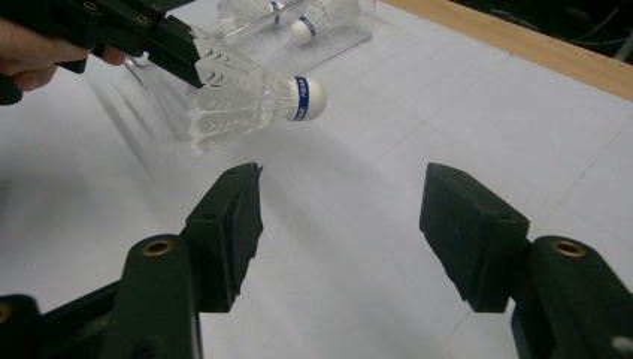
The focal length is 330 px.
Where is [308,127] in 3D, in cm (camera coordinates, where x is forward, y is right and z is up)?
(29.4, -0.7, 4.6)

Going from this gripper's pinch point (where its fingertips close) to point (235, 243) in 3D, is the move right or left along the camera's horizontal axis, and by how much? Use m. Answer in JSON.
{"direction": "left", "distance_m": 0.028}

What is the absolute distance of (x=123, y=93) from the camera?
0.340m

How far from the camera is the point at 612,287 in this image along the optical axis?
58mm

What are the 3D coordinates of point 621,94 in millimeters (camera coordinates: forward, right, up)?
(301, 286, 79)

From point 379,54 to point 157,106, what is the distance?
24.0 cm

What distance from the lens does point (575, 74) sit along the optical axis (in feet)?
1.068

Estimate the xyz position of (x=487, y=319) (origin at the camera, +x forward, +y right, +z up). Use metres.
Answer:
(0.188, 0.100, -0.081)

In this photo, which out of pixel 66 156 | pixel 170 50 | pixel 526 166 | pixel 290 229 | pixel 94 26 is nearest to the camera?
pixel 94 26

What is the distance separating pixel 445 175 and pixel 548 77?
1.012 feet

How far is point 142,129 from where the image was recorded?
30.6 cm

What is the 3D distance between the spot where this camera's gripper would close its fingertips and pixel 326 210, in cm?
12.8

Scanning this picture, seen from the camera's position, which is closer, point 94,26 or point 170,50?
point 94,26

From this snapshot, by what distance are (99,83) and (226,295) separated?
1.244ft

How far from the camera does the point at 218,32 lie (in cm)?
41.0

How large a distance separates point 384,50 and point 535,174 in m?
0.202

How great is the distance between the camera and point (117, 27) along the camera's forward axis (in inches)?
6.00

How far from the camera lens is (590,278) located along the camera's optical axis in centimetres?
6.0

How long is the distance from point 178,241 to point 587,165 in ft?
0.986

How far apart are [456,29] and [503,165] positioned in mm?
213

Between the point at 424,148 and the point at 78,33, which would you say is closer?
the point at 78,33

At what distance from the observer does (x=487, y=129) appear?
279mm

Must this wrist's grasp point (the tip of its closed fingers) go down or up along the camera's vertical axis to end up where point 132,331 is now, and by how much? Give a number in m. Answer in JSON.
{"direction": "down", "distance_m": 0.017}

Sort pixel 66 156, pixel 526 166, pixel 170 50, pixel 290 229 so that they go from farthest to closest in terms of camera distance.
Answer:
pixel 66 156 > pixel 526 166 > pixel 290 229 > pixel 170 50

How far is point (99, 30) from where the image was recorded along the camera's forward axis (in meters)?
0.146

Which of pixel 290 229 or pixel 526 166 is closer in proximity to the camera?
pixel 290 229

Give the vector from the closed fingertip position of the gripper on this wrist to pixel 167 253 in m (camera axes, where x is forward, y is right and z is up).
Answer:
(-0.046, -0.039, -0.009)
